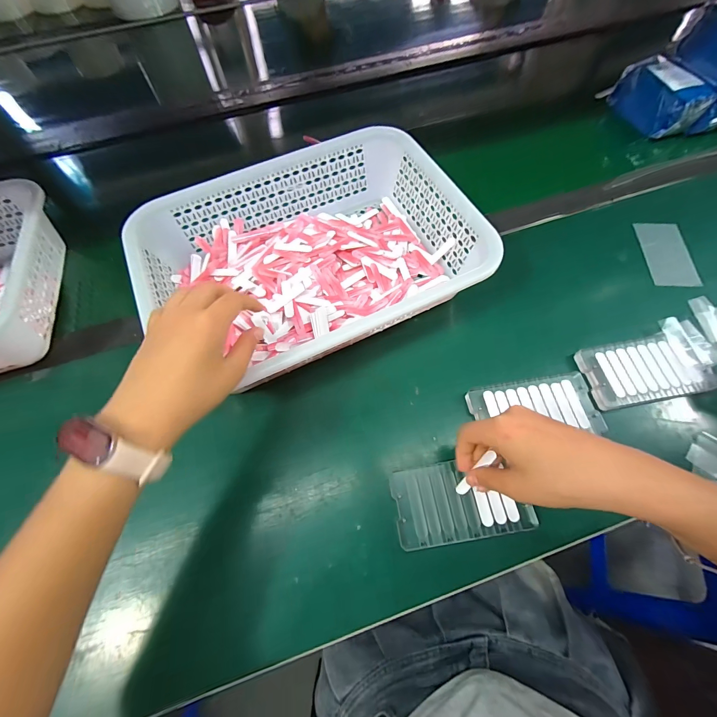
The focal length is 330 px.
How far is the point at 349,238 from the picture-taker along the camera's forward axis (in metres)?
0.435

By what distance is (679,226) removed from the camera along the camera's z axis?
44.4 cm

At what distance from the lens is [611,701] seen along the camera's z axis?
13.64 inches

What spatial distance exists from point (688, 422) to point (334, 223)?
45.7 centimetres

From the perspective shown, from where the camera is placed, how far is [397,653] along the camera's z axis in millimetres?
388

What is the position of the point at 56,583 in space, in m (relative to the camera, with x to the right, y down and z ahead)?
(-0.166, 0.123, 0.180)

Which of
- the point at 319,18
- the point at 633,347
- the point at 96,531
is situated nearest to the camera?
the point at 96,531

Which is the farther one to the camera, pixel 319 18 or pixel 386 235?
pixel 319 18

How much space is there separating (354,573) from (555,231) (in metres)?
0.479

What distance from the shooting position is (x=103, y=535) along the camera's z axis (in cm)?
20.1

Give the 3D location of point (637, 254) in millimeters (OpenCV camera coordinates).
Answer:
(360, -135, 423)

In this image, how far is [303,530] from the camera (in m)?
0.307

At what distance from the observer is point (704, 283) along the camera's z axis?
15.55 inches

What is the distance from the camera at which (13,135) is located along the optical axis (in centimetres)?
87.4

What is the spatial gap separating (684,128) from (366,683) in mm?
896

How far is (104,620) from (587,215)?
0.715m

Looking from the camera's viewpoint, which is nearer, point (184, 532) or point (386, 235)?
point (184, 532)

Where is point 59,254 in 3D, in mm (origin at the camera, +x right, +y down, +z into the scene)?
(-407, -142, 446)

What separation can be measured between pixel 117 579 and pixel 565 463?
0.392 m

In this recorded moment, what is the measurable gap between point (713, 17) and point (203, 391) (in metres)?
0.811

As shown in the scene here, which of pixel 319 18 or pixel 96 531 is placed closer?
pixel 96 531

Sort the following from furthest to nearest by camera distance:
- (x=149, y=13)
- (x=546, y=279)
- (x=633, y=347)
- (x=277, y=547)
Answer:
(x=149, y=13) > (x=546, y=279) > (x=633, y=347) > (x=277, y=547)

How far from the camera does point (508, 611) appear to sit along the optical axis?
0.401 meters
